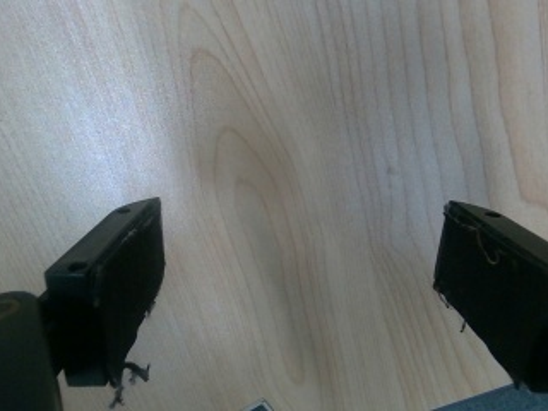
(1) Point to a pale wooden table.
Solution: [312, 129]
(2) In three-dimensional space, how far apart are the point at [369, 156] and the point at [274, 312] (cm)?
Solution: 8.0 centimetres
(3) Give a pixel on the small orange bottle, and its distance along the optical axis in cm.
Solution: can't see any small orange bottle
